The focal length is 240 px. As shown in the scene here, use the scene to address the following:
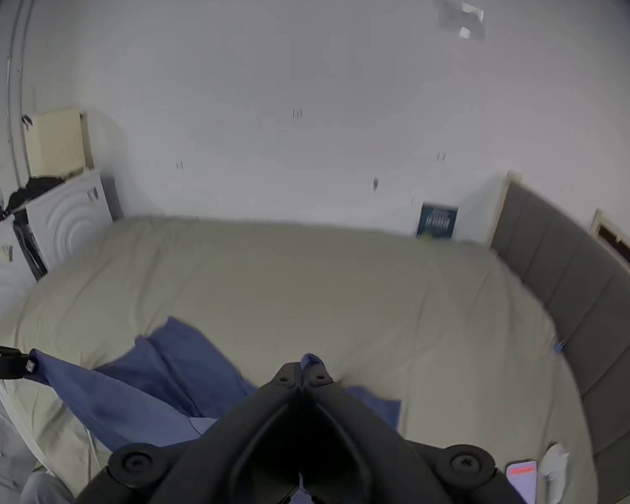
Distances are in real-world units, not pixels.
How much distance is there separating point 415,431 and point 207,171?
1275 millimetres

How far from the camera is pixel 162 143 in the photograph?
40.83 inches

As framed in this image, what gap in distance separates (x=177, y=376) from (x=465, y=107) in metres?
1.295

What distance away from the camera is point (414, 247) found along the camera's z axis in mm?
880

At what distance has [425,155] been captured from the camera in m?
0.901

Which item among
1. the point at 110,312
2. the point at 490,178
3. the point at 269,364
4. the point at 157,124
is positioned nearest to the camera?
the point at 269,364

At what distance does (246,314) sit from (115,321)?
392 mm

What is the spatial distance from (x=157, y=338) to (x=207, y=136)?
946mm

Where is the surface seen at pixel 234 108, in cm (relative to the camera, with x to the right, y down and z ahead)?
(-34.9, -65.0, 91.6)

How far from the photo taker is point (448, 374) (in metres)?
0.414

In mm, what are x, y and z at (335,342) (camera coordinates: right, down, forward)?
(46, 198, 502)

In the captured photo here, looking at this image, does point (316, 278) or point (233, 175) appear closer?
point (316, 278)

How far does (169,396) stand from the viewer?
13.61 inches

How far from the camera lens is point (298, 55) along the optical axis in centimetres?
77.0

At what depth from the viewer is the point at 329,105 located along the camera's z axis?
2.850 feet

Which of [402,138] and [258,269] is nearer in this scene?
[258,269]

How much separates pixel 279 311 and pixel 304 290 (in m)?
0.103

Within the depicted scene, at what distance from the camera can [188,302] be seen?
1.938 feet

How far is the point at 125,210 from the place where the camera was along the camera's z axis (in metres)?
1.295

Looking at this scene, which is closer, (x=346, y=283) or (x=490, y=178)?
(x=346, y=283)

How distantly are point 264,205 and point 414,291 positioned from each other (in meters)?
0.792

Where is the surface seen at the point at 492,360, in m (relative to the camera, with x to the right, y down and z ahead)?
(0.418, 0.244, 0.422)

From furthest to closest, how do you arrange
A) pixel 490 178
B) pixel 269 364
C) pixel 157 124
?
pixel 157 124 → pixel 490 178 → pixel 269 364
